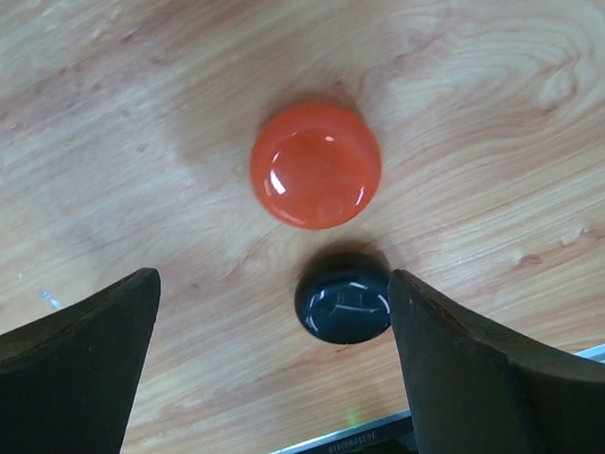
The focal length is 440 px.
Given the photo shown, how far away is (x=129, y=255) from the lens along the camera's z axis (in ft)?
0.65

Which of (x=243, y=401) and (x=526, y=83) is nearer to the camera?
(x=526, y=83)

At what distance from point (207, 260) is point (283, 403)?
11.8 cm

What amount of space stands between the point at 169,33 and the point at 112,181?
0.213 ft

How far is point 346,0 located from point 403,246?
108 mm

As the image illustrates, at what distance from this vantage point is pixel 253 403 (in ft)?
0.88

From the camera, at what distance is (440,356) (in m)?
0.10

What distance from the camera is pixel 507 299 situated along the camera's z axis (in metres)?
0.23

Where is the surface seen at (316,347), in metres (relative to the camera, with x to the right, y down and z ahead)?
(0.007, 0.066, 0.241)

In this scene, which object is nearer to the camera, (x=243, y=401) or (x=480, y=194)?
(x=480, y=194)

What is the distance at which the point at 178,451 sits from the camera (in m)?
0.29

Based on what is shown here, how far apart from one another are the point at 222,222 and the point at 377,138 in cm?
7.5

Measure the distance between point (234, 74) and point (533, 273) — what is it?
0.17 m

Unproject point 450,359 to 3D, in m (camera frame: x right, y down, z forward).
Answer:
(0.032, 0.029, 0.095)

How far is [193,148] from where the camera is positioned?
17.2 cm

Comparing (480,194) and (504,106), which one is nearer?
(504,106)

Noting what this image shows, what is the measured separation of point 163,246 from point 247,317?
0.06 m

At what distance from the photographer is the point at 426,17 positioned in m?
0.15

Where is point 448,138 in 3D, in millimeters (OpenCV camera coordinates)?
(58, -35, 176)

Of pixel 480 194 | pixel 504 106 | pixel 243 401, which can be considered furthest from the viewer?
pixel 243 401

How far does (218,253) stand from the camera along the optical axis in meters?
0.20

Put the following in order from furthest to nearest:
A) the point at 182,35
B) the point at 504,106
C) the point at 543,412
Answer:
the point at 504,106 > the point at 182,35 > the point at 543,412

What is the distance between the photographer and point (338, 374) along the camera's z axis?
0.839ft
